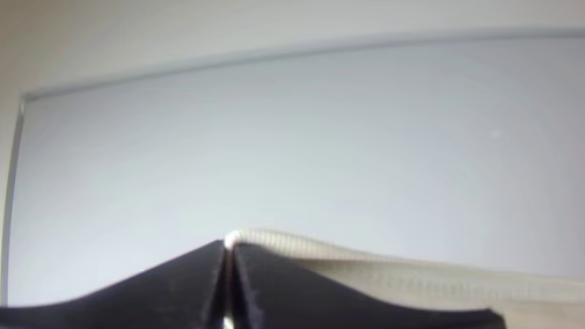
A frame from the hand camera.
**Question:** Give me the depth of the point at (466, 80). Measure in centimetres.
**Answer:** roughly 89.3 cm

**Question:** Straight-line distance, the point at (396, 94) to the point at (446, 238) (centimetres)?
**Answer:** roughly 33.9 cm

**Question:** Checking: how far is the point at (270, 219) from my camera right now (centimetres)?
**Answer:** roughly 80.5 cm

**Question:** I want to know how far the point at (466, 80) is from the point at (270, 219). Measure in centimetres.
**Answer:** roughly 56.9 cm

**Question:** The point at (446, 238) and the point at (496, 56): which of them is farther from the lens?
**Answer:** the point at (496, 56)

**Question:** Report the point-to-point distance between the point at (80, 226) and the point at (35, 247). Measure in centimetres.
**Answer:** roughly 14.0 cm

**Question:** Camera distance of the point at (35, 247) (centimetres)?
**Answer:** roughly 79.8 cm

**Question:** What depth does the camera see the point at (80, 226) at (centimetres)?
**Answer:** roughly 81.5 cm

